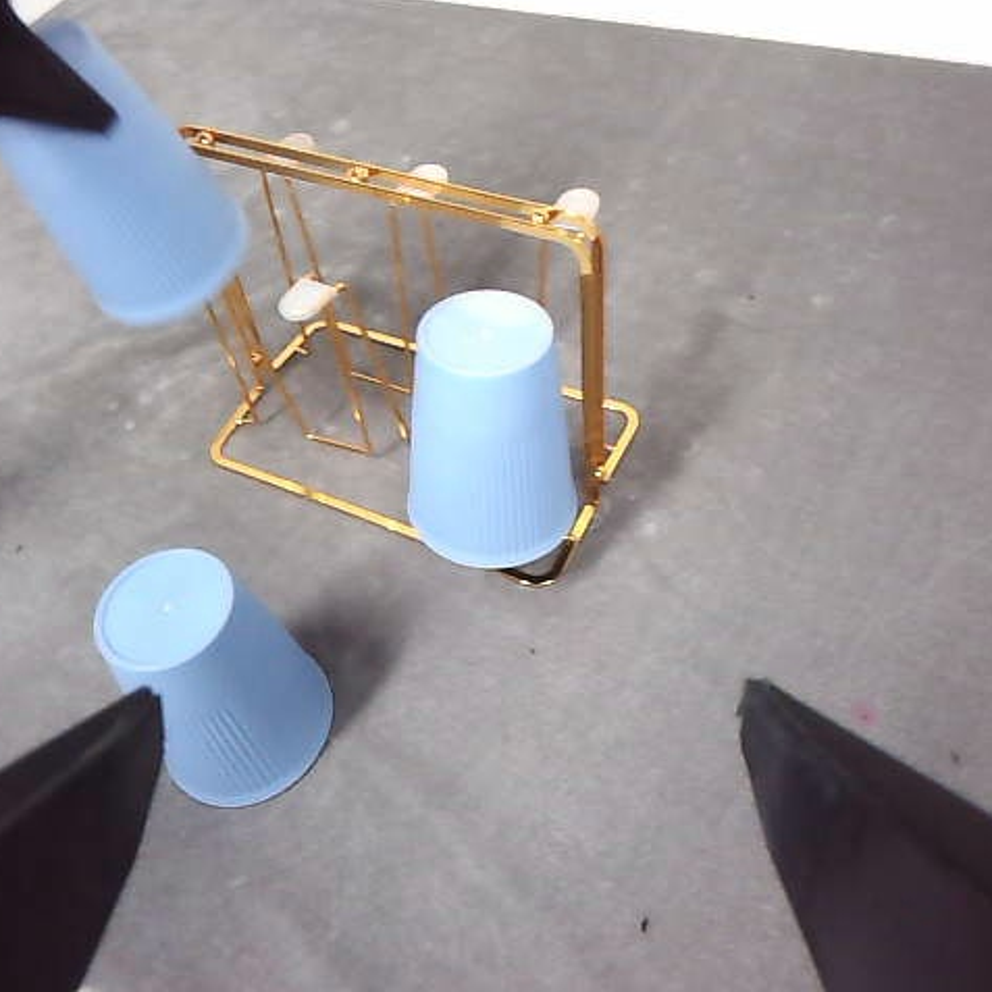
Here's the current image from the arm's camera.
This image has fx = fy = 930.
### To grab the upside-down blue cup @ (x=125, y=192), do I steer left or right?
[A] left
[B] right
A

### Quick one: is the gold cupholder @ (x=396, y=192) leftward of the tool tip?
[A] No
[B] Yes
B

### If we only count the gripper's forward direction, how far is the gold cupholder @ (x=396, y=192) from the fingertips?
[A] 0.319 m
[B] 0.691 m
A

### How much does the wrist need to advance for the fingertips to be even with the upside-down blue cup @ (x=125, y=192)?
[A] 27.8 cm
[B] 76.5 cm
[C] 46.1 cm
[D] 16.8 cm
A

